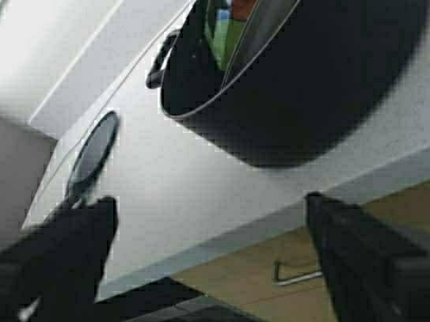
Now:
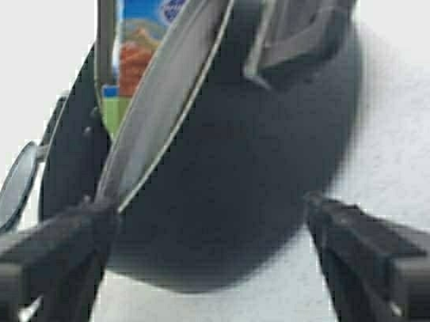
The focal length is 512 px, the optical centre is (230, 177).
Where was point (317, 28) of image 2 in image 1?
out of view
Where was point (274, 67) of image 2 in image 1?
out of view
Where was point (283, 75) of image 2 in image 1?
out of view
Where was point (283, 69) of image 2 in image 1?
out of view
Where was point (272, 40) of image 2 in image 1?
out of view
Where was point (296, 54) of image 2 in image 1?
out of view
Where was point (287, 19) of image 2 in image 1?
out of view
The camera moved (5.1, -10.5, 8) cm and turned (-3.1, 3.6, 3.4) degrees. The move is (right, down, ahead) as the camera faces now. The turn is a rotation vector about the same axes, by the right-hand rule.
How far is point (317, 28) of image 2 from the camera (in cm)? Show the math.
Same point in image 1: out of view, so can't triangulate
Depth ≈ 18.3 cm
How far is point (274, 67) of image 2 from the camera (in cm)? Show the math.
Same point in image 1: out of view, so can't triangulate
Depth ≈ 20.5 cm
